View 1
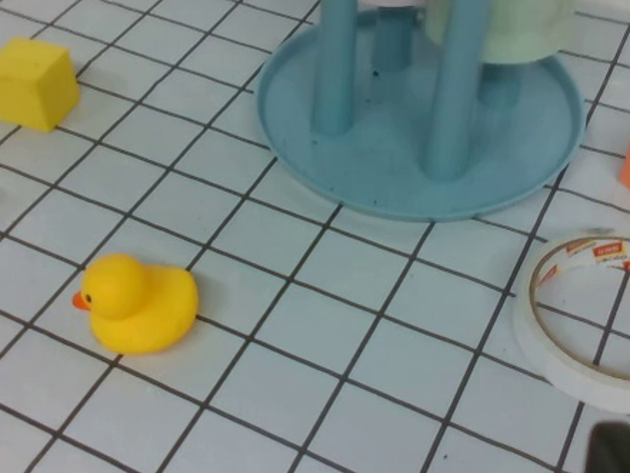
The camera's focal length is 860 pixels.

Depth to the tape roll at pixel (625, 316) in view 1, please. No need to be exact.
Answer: Looks like 36 cm.
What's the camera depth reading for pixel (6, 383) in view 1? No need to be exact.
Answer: It's roughly 34 cm from the lens.
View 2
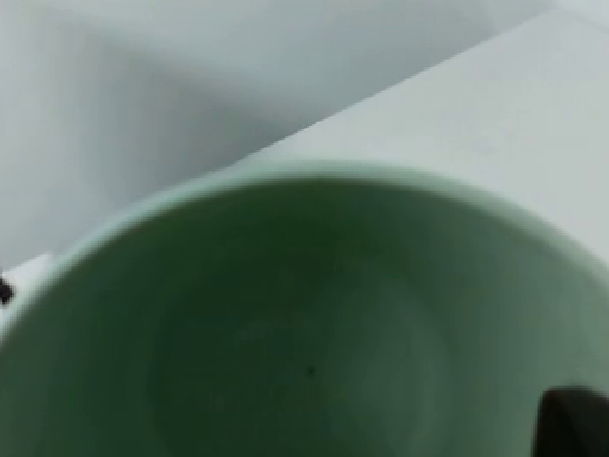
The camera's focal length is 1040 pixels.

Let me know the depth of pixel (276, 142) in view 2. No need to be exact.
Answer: That's 115 cm.
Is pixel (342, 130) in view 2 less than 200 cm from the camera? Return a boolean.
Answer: True
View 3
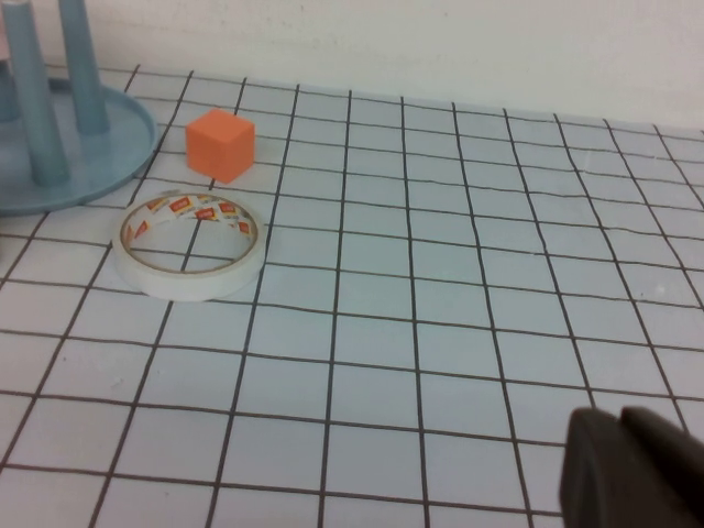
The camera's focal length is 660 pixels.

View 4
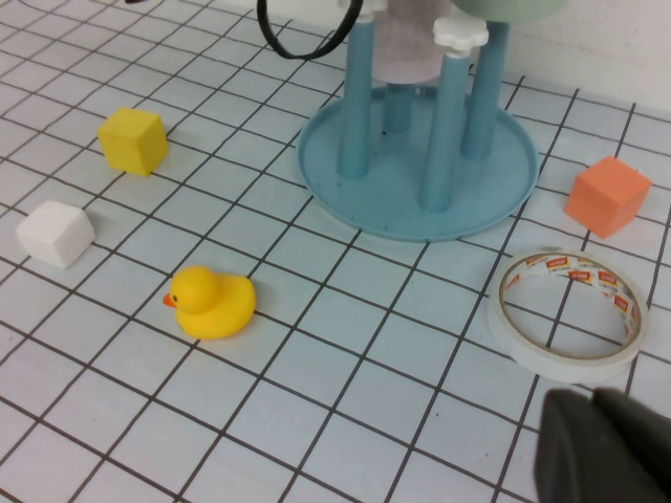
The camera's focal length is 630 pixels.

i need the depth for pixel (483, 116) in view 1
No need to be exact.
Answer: Its depth is about 43 cm.
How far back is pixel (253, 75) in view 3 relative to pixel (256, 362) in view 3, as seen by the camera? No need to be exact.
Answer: Roughly 21 cm farther from the camera.
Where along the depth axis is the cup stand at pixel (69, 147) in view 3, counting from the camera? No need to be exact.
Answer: I'd say 43 cm.
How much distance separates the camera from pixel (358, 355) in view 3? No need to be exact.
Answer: Roughly 33 cm from the viewpoint.
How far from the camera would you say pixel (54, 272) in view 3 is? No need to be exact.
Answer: About 35 cm.
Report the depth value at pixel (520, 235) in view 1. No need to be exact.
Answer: Somewhere near 38 cm.
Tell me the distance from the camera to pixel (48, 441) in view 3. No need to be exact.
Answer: Looks like 28 cm.
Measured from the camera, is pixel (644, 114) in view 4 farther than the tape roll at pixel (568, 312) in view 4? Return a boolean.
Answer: True
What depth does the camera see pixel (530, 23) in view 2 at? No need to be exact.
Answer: Depth: 114 cm.
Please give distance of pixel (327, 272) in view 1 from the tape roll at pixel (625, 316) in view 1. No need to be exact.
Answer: Around 12 cm.
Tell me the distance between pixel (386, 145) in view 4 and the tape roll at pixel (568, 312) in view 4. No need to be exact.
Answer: I'd say 17 cm.
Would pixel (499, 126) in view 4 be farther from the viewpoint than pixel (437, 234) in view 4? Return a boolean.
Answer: True
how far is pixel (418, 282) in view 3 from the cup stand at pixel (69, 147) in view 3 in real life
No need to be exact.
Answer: About 24 cm.
